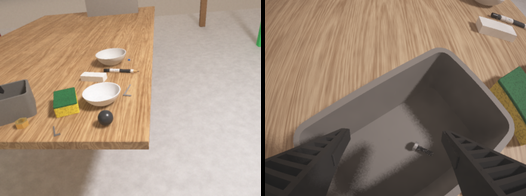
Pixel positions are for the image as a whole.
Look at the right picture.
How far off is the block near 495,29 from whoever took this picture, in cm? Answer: Roughly 26.3 cm.
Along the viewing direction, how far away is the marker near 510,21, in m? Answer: 0.305 m.
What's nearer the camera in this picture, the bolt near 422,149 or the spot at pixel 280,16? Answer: The bolt near 422,149, by the look of it.
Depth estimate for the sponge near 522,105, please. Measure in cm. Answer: I'd estimate 16.8 cm.
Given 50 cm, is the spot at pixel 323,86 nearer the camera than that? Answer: Yes.
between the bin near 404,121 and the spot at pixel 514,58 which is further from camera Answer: It's the spot at pixel 514,58.
